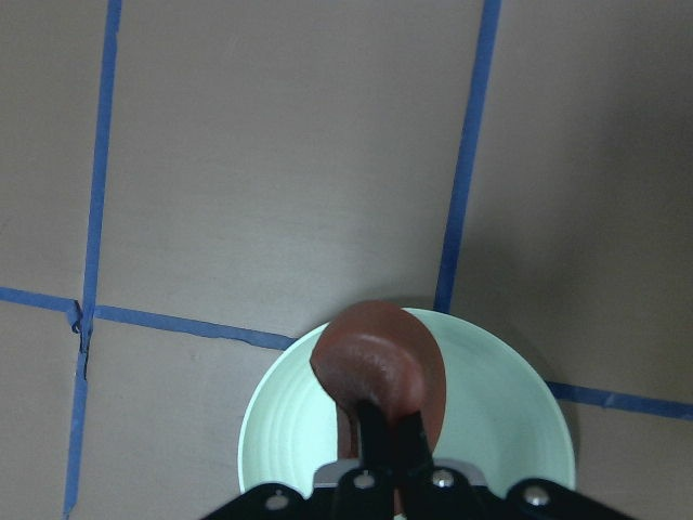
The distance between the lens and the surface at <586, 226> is 298 millimeters.
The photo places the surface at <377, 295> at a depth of 320 millimeters.
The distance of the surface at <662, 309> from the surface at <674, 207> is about 60 millimeters.
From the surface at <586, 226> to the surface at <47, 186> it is 355 millimeters.
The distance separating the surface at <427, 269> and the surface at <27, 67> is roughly 304 millimeters.
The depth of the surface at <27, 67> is 343 millimeters.
